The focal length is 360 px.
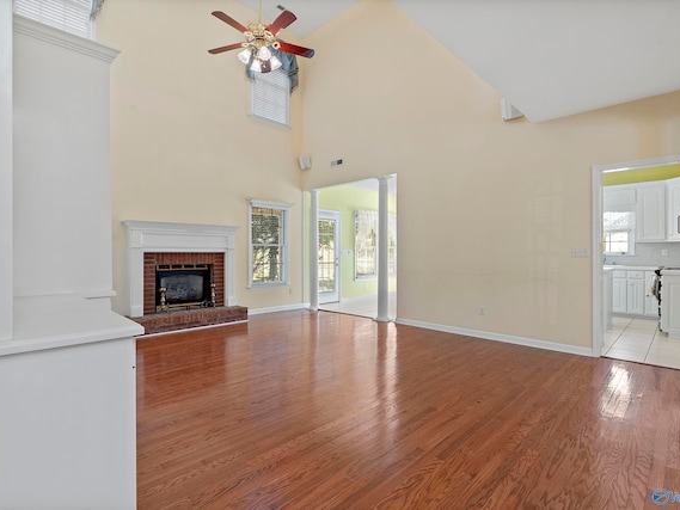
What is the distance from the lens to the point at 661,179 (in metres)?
6.55

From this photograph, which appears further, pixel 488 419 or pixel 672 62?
pixel 672 62

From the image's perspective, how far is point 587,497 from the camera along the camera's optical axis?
1.76m

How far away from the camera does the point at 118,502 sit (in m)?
1.29

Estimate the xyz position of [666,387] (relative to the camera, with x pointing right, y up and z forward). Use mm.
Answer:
(2785, -1134, 3186)

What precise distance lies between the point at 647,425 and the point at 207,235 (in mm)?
5529

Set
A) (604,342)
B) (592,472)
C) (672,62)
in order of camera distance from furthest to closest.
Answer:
(604,342)
(672,62)
(592,472)

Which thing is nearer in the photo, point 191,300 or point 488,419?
point 488,419

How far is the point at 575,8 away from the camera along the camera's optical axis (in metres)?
2.30

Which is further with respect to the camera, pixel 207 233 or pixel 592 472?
pixel 207 233

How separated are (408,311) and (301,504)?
13.8 feet

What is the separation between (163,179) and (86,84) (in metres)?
3.65

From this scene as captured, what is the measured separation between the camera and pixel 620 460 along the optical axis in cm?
207

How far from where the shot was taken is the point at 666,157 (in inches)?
145

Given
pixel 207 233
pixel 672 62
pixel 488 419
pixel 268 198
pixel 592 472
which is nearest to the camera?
pixel 592 472

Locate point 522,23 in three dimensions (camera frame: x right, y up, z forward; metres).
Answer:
(1.21, 1.54, 2.44)

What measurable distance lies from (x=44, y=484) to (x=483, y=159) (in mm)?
5122

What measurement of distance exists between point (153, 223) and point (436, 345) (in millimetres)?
4234

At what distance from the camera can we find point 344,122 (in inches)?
259

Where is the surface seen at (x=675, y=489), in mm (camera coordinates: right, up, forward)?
(1656, -1157, 1842)

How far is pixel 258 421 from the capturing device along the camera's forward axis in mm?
2463

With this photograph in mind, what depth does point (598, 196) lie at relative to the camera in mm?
4041

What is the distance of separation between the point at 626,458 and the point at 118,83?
665 centimetres
